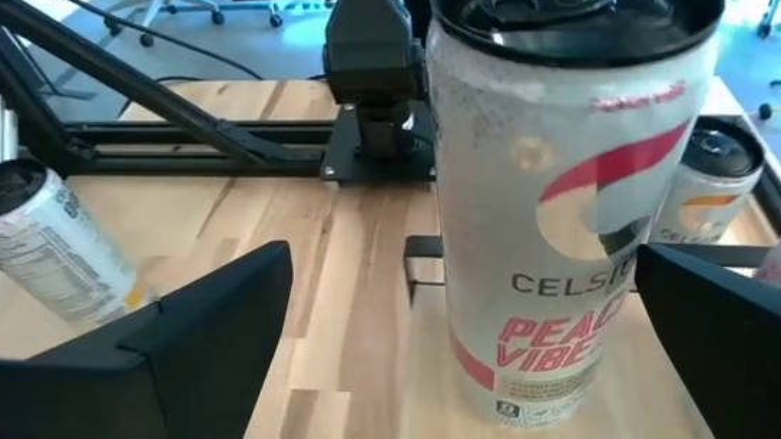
- In the camera image, is it false that the canned beverage at (720,167) isn't on the can at (32,231)'s left? Format: JSON
- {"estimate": "no"}
- In the camera image, is it false that the can at (32,231) isn't on the canned beverage at (720,167)'s left? Format: JSON
- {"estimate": "yes"}
